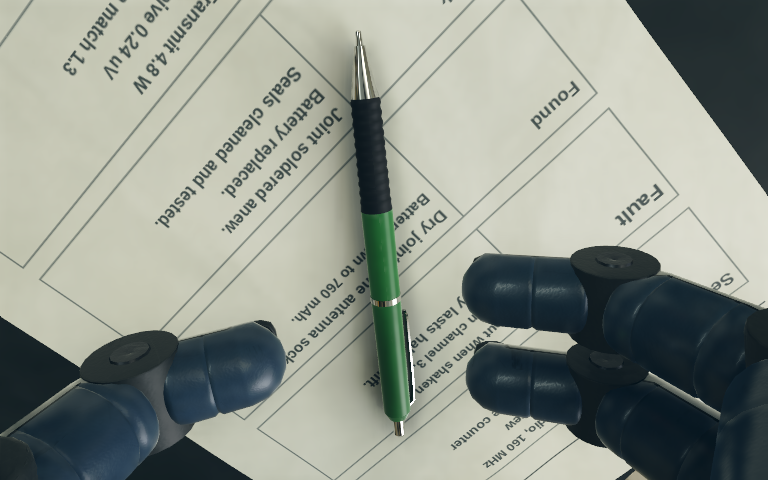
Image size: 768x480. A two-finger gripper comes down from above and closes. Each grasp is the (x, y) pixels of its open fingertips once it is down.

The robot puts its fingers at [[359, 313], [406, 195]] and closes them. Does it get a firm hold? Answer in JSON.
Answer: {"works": false, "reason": "slips"}

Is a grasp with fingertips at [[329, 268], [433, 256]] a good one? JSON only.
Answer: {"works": true}

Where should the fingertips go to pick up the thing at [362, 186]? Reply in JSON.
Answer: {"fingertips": [[332, 266], [430, 256]]}

